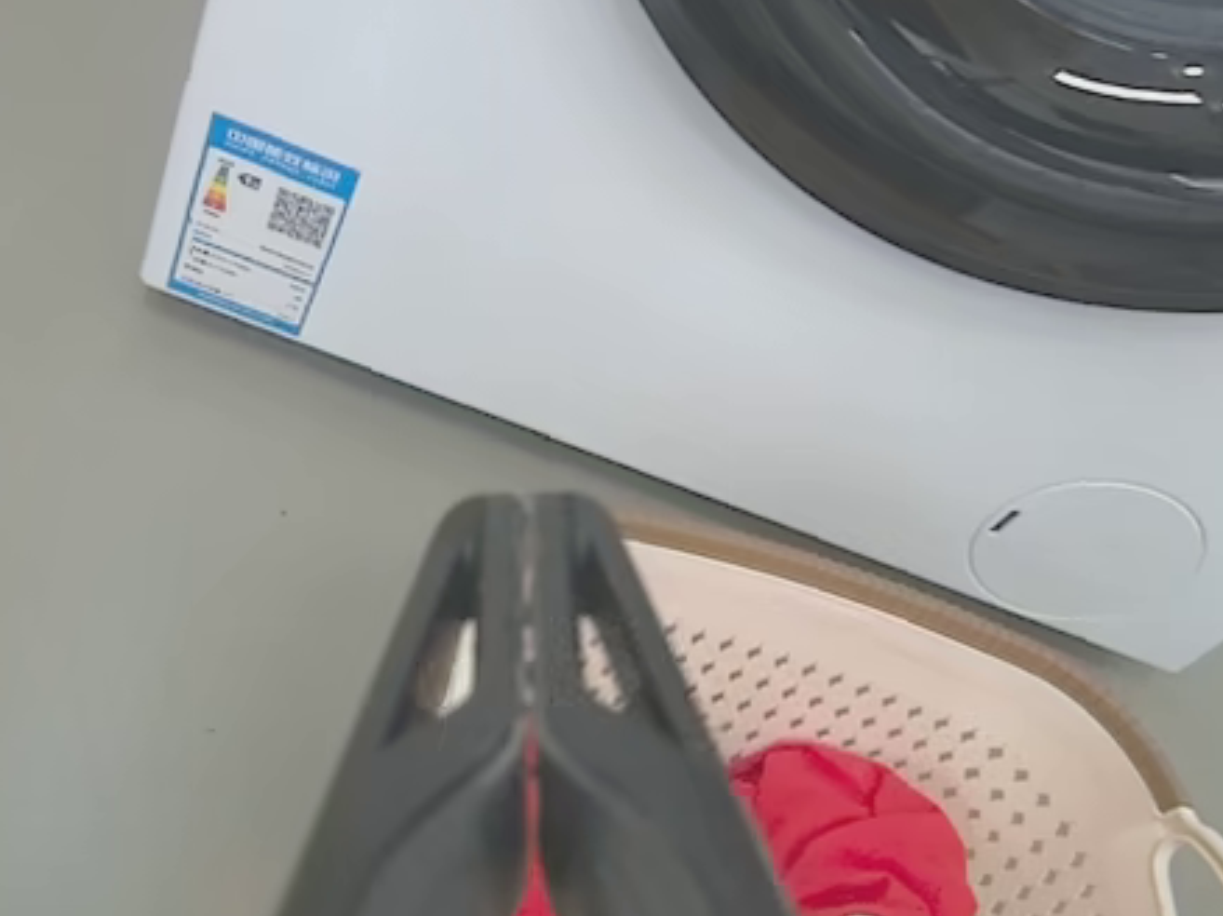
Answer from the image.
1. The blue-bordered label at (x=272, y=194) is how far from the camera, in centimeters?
about 61.0 cm
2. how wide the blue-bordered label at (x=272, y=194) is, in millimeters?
about 68 mm
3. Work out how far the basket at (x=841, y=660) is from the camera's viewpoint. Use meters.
about 0.554 m
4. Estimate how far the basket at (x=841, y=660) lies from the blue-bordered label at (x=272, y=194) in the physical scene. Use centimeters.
about 31.3 cm
